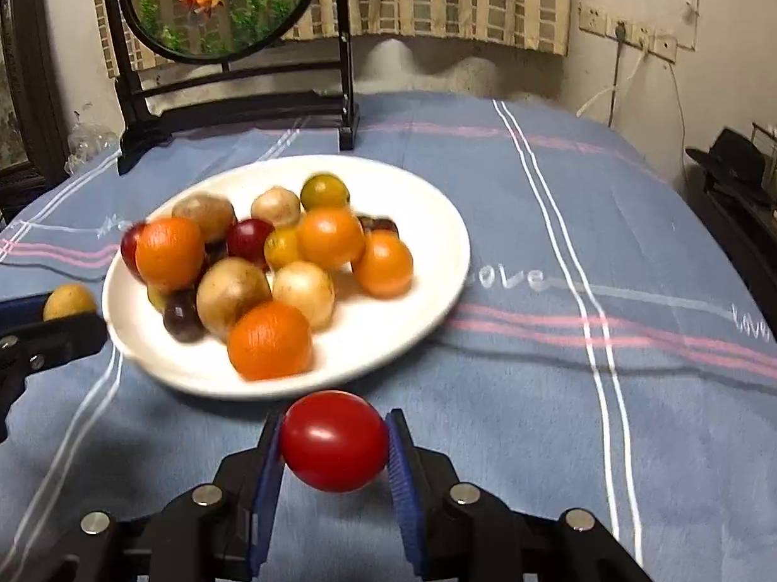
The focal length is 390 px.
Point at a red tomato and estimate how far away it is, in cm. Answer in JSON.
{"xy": [334, 439], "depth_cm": 10.2}
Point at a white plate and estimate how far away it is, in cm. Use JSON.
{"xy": [368, 331], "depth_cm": 22.6}
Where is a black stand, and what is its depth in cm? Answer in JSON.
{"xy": [144, 129], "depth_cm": 51.0}
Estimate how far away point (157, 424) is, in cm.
19.6
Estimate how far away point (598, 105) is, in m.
0.786
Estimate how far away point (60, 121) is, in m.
1.161
